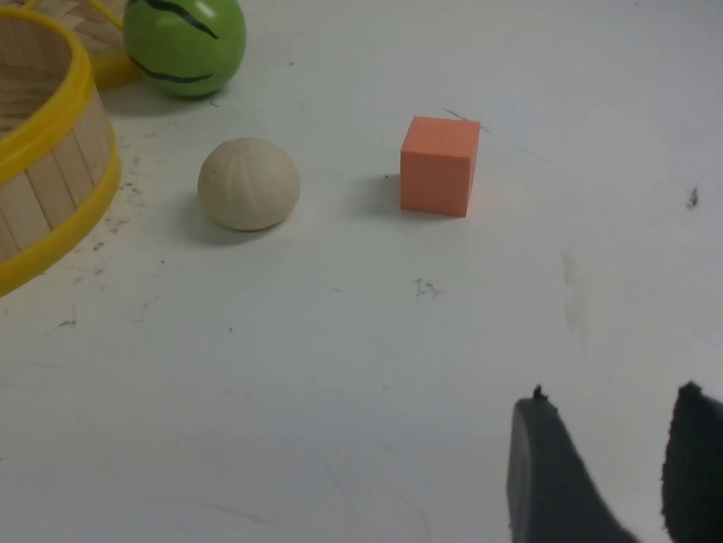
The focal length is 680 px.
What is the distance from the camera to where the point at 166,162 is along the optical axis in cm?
39.7

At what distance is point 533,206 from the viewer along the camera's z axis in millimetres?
354

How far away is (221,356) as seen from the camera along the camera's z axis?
0.286m

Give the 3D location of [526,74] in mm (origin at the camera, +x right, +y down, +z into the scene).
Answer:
(109, -130, 459)

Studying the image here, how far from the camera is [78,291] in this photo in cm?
31.8

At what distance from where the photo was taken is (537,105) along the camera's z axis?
1.405 feet

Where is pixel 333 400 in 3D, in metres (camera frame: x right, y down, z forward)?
(-0.011, 0.051, 0.267)

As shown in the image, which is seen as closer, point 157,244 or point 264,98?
point 157,244

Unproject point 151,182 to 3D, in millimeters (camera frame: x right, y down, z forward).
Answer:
(-118, -50, 383)

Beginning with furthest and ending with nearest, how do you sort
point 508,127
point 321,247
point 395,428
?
point 508,127
point 321,247
point 395,428

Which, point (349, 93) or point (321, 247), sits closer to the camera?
point (321, 247)

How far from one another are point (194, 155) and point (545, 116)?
0.211 metres

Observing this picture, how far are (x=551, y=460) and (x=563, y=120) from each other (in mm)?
356

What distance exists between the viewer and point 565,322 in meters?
0.295

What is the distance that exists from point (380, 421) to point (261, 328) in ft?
0.232

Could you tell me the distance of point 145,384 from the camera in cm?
27.6

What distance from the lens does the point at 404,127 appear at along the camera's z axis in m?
0.416

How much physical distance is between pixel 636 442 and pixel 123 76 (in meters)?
0.386

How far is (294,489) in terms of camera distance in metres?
0.239

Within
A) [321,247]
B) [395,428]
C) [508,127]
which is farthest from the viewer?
[508,127]

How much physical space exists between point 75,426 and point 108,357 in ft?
0.114

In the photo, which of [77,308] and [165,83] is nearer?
[77,308]

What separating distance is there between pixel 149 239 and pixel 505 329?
0.597ft
